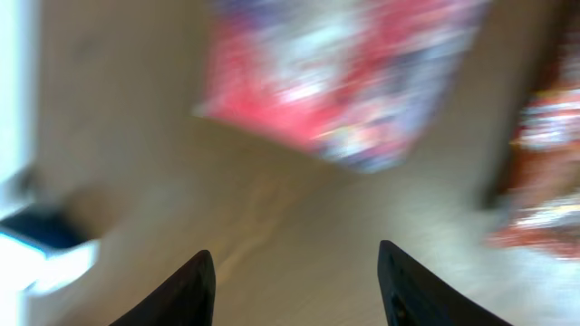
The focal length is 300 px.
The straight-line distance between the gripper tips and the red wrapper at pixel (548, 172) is 16.3 centimetres.
